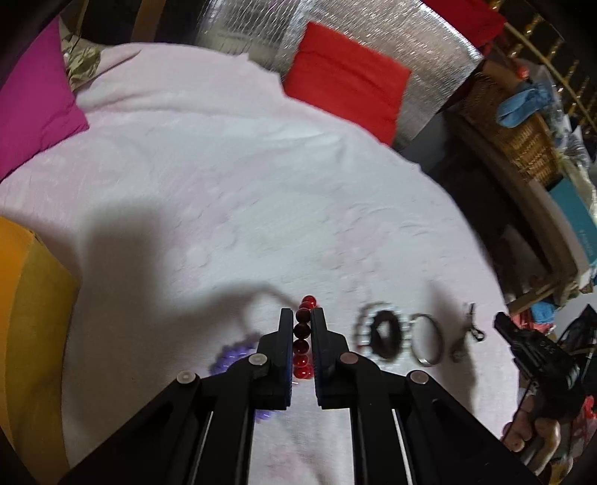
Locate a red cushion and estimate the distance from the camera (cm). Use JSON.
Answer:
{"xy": [347, 78], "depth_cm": 52.4}

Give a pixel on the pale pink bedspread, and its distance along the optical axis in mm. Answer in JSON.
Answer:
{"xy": [224, 187], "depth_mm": 215}

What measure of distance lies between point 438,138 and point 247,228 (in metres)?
1.046

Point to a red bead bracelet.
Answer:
(303, 338)

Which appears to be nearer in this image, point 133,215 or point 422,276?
point 133,215

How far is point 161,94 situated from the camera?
0.262m

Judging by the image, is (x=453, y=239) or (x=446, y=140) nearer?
(x=453, y=239)

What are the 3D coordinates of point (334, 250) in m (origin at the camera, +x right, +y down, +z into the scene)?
(0.036, -0.006, 0.228)

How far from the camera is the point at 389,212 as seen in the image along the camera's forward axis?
0.321m

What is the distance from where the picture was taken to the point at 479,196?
773 mm

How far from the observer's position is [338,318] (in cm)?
18.8

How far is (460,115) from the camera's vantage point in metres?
0.572

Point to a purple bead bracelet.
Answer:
[231,356]

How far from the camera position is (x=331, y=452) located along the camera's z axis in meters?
0.120

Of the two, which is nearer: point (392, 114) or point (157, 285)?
point (157, 285)

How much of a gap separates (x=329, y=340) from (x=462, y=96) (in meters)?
1.036

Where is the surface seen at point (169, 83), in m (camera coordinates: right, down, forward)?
(-0.223, -0.301, 0.264)

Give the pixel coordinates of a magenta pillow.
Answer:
(34, 97)

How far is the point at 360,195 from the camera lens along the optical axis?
1.024ft

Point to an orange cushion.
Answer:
(26,299)

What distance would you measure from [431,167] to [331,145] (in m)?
0.871

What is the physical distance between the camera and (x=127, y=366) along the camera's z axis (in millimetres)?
102

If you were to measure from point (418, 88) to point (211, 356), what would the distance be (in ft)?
3.322
